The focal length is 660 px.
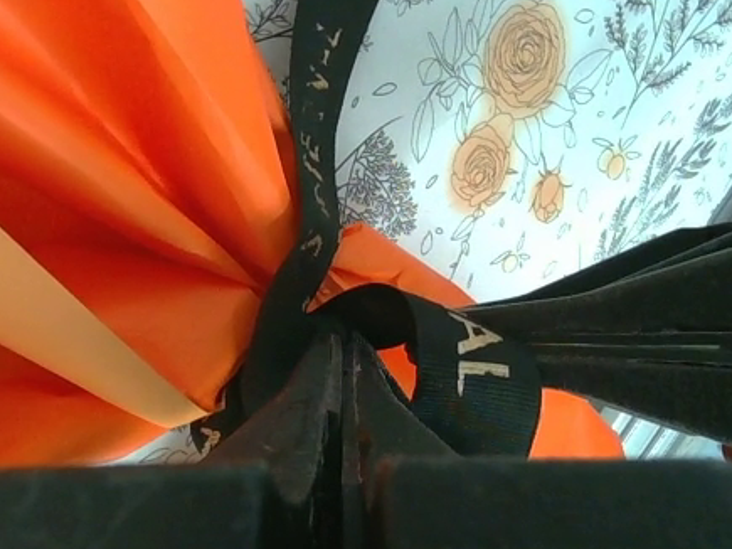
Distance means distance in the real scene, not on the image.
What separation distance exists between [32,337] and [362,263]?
0.295 ft

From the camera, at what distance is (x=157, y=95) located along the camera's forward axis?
0.394 ft

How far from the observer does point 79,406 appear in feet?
0.43

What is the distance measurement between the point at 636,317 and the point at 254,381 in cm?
7.9

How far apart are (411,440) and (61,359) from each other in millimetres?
61

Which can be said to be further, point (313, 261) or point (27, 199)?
point (313, 261)

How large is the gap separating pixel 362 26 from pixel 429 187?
0.06 m

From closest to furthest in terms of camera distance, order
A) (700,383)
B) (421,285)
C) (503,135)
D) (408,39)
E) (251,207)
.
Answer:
1. (700,383)
2. (251,207)
3. (421,285)
4. (408,39)
5. (503,135)

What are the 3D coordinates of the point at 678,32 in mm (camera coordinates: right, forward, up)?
(128, 272, 99)

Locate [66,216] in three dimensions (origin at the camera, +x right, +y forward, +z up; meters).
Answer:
(-0.062, 0.134, 0.012)

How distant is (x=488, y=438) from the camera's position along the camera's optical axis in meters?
0.12

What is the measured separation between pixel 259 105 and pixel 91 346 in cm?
5.8

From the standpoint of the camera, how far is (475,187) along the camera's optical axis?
24.0cm

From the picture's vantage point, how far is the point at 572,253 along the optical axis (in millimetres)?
281

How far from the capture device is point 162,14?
0.11 metres

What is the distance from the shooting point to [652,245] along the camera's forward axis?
0.16 metres

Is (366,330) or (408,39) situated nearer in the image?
(366,330)

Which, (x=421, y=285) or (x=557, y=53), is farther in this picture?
(x=557, y=53)

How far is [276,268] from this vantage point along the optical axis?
0.15 metres

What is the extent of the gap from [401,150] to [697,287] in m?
0.12

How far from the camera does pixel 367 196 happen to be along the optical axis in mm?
217

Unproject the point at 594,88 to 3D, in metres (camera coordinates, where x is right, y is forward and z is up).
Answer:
(0.088, 0.256, 0.072)

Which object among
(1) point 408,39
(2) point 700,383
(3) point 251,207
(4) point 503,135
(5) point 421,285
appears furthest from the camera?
(4) point 503,135
